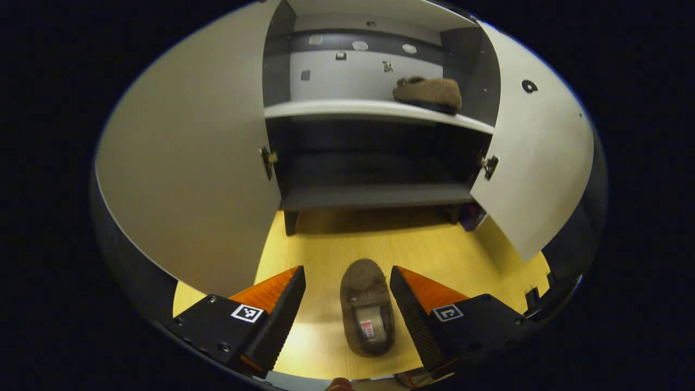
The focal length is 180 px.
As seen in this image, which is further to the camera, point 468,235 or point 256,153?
point 468,235

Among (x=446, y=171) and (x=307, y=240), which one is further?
(x=446, y=171)

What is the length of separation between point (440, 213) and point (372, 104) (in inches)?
15.14

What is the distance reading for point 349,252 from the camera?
35.6 cm

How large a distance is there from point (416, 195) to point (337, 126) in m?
0.347

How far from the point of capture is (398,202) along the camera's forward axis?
0.326 m

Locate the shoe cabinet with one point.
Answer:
(374,108)

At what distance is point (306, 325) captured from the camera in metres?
0.218

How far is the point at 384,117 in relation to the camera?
1.605ft

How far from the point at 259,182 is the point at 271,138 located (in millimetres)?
109

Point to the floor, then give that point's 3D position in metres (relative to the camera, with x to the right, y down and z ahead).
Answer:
(326, 244), at (-0.048, 0.115, 0.371)

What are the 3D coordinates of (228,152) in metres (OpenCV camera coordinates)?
(-0.126, -0.056, 0.145)

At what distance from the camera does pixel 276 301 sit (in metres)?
0.082

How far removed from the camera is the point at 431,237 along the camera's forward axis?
39.0cm

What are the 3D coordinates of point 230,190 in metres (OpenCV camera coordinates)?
(-0.126, -0.010, 0.156)

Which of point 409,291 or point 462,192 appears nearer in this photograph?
point 409,291

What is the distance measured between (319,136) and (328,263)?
0.428 metres

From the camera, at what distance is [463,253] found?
13.47 inches

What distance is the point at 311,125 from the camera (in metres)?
0.497
